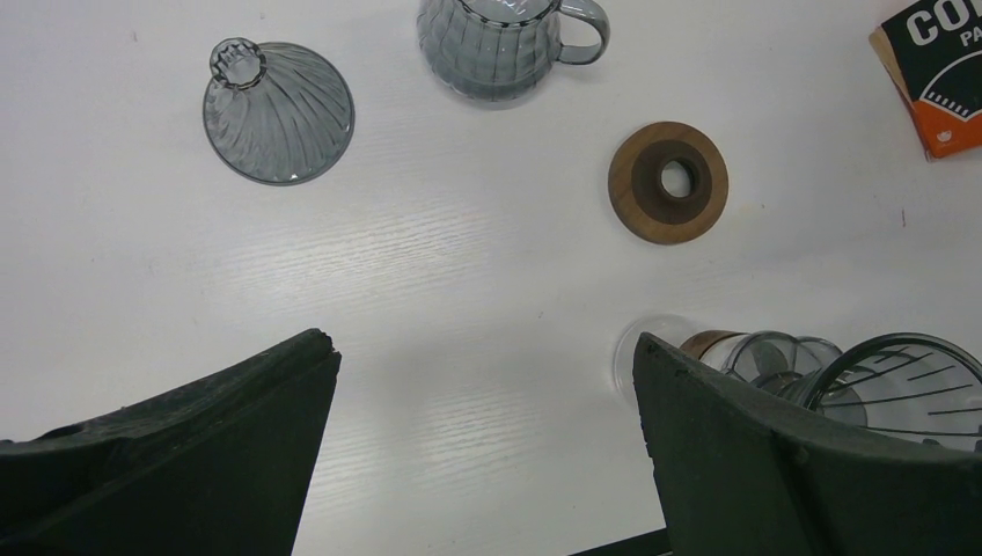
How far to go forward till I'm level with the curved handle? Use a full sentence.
Along where the gripper points, the separation between its tips and the curved handle is 29.1 centimeters.
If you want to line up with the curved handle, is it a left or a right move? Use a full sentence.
To reach the curved handle, the hand has to go right.
